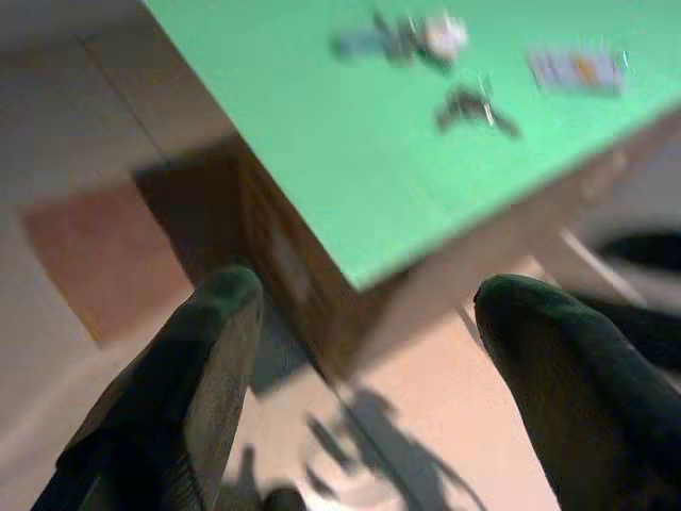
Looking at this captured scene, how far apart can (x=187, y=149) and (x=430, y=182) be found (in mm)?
747

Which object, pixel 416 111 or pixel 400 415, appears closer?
pixel 416 111

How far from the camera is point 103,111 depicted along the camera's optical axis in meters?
0.889

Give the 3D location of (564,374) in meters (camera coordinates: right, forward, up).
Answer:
(0.035, 0.069, -0.019)

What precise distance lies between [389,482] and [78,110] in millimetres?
937

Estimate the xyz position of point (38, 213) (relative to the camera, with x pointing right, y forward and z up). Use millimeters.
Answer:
(-598, 829, 81)

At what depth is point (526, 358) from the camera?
8.2 cm

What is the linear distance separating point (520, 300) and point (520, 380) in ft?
0.052

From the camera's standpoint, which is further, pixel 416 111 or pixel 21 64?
pixel 21 64

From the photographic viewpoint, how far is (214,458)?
71mm

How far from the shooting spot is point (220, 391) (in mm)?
74

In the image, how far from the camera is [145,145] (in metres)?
0.880

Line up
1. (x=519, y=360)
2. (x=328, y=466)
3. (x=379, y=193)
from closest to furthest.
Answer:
1. (x=519, y=360)
2. (x=379, y=193)
3. (x=328, y=466)

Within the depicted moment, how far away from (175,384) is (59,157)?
3.239 feet

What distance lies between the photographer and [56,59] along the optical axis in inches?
35.82

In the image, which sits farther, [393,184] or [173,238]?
[173,238]

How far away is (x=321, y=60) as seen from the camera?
31.1 cm

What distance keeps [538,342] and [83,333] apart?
0.898m

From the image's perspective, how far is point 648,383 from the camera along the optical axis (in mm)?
60

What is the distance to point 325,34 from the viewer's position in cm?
32.0

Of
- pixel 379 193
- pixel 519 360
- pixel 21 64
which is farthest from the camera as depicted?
pixel 21 64

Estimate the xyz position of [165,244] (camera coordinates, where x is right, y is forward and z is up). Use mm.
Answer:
(-353, 838, 21)
